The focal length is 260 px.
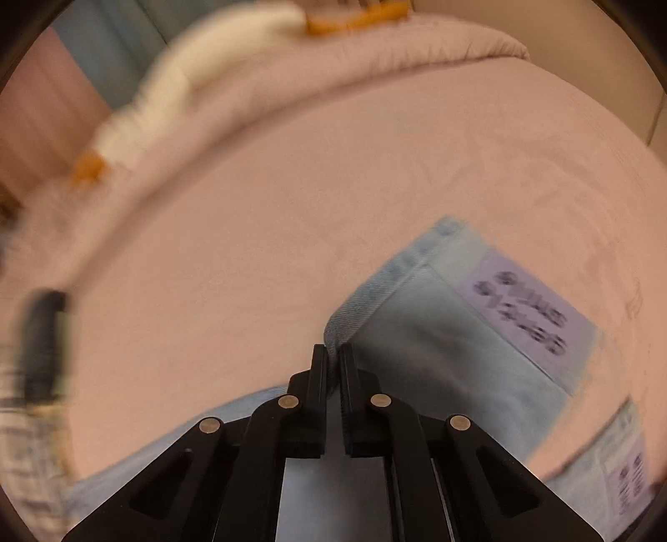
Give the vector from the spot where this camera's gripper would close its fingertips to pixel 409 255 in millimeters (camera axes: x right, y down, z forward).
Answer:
(46, -55, 25)

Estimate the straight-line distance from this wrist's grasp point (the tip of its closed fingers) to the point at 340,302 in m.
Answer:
0.041

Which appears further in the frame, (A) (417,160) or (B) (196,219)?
(B) (196,219)

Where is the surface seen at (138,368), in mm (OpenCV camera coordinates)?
(-199, 84, 197)

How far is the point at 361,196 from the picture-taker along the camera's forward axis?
193 millimetres

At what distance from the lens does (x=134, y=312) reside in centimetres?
23.4

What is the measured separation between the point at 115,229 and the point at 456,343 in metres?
0.576

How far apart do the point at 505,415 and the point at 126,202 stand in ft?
1.939

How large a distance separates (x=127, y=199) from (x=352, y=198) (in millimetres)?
445

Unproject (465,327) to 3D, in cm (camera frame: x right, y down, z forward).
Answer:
(7.0, 2.2, 12.3)

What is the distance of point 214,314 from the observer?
0.623ft

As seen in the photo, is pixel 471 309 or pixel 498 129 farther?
pixel 498 129

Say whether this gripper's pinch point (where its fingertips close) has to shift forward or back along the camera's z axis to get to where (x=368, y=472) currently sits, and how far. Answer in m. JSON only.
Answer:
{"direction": "back", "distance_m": 0.022}

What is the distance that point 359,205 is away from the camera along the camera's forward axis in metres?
0.189

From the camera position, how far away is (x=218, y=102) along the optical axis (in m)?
0.321

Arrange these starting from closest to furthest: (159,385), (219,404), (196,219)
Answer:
(219,404), (159,385), (196,219)

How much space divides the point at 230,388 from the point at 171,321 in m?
0.100

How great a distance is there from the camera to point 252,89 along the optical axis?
321mm

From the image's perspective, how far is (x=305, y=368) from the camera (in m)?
0.149

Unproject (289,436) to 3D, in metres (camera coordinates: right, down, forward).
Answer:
(-0.013, 0.044, 0.066)

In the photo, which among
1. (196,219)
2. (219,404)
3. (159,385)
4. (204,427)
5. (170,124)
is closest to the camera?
(204,427)

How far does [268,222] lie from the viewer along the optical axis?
214 mm

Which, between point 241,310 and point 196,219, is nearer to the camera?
point 241,310

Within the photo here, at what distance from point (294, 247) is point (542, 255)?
0.589ft

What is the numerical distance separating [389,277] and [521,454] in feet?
0.420

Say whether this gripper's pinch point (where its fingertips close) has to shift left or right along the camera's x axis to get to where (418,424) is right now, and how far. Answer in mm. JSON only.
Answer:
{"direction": "right", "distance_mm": 24}

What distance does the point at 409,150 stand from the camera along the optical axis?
0.201m
